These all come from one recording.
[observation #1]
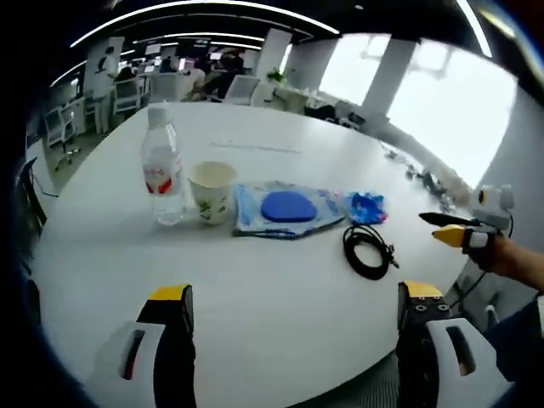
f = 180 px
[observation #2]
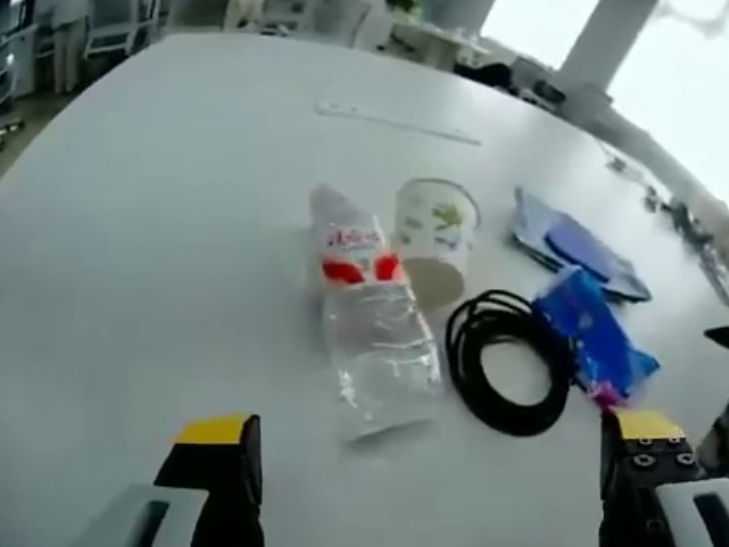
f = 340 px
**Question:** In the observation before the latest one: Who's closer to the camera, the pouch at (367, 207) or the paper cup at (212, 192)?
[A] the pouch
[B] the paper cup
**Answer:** B

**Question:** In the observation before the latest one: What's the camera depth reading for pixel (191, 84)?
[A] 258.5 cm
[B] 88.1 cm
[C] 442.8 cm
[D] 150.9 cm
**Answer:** D

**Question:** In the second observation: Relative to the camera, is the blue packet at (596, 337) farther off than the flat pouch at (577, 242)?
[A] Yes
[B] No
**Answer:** B

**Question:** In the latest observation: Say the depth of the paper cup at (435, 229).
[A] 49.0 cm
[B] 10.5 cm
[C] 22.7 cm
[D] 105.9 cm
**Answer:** C

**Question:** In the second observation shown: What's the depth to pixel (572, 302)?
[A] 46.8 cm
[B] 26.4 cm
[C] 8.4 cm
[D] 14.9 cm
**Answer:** B

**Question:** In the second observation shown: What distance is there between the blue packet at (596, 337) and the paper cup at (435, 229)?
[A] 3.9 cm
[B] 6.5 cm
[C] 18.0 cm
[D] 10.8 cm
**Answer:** C

